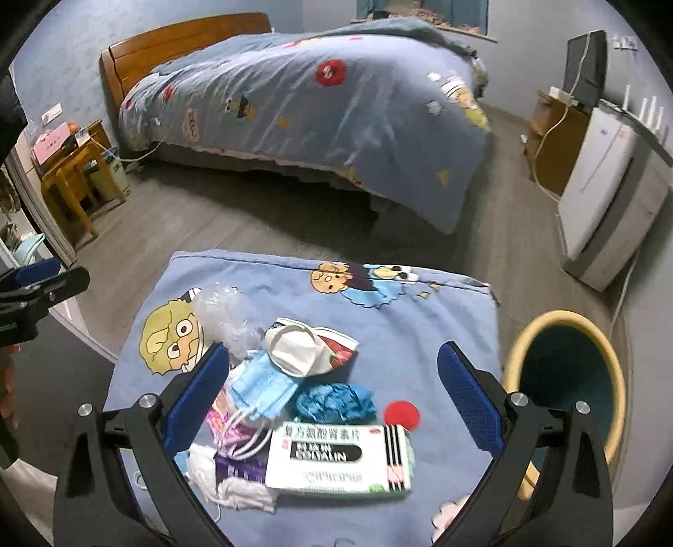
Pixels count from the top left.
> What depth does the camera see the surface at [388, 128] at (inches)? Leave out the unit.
17.5
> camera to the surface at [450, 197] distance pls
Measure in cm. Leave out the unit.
46.6
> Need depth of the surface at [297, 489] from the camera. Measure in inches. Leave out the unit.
6.3
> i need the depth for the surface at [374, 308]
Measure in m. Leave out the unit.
0.320
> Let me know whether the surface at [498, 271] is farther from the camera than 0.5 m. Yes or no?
yes
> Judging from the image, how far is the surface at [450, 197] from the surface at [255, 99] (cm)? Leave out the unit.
57.3
